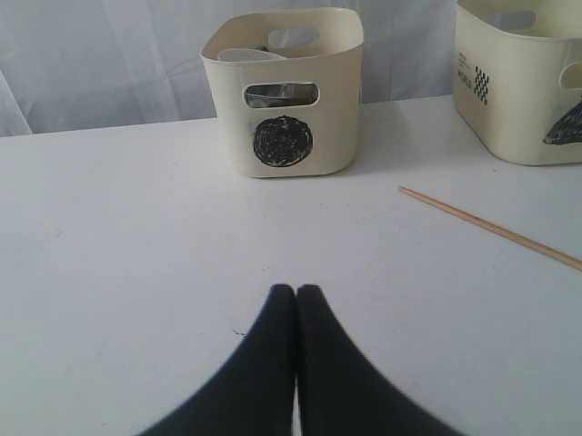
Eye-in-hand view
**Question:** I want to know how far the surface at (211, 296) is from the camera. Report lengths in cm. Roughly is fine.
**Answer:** The surface at (211, 296) has a depth from the camera of 37 centimeters.

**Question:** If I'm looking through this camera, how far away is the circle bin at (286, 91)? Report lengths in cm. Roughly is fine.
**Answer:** In camera coordinates, the circle bin at (286, 91) has a depth of 47 centimeters.

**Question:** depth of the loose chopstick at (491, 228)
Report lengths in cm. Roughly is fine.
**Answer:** The distance between the camera and the loose chopstick at (491, 228) comes out to 42 centimeters.

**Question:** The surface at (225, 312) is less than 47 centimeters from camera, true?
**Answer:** yes

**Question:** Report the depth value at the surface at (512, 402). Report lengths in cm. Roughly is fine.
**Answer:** Relative to the camera, the surface at (512, 402) sits at a depth of 27 centimeters.

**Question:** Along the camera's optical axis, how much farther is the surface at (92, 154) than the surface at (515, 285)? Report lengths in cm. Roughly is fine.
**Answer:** Behind the surface at (515, 285), at a greater camera distance, sits the surface at (92, 154), by 29 centimeters.

